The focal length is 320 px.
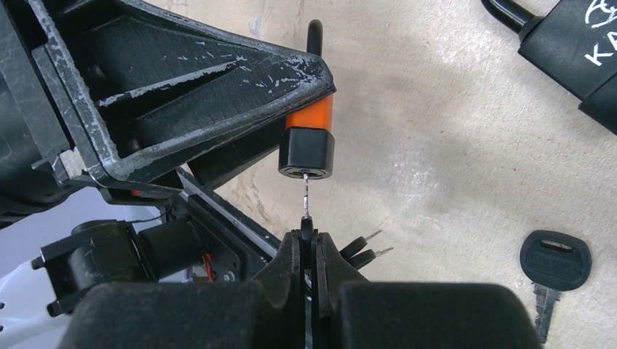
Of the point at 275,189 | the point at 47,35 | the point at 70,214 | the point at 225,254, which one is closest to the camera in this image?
the point at 47,35

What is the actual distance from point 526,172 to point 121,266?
1.121ft

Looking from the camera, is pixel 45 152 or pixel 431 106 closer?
pixel 45 152

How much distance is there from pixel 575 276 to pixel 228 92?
0.170 m

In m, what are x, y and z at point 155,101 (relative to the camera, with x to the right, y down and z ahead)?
(-0.056, -0.027, 0.110)

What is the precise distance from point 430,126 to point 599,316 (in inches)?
4.66

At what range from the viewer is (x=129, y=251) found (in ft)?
1.051

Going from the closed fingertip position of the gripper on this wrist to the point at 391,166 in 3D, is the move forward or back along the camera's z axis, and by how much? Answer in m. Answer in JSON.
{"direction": "forward", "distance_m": 0.052}

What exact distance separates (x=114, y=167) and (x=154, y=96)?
29 mm

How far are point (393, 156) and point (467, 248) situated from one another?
6.8 centimetres

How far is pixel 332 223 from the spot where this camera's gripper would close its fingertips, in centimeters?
10.0

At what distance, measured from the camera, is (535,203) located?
0.494ft

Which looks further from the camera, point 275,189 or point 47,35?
point 275,189

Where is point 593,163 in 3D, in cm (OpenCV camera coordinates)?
(11.9, -0.6, 13.3)

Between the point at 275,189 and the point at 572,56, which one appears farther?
the point at 275,189

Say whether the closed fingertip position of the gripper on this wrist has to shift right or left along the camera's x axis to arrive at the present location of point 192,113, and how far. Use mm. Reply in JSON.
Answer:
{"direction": "left", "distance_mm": 42}

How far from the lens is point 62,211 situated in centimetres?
54.4

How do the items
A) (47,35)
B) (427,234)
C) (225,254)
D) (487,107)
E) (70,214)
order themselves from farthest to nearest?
(70,214), (225,254), (427,234), (487,107), (47,35)

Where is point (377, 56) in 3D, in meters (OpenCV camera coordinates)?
(0.038, -0.073, 0.189)

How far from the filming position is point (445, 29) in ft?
0.526

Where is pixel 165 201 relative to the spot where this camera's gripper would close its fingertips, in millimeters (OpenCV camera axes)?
(-73, -15, 9)

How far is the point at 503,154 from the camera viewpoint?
6.10 inches

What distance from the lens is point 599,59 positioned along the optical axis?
0.106 m

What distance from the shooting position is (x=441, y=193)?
181 millimetres

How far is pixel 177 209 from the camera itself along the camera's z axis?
42.2 cm

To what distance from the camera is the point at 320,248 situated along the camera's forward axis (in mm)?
115

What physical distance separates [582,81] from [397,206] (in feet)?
0.374
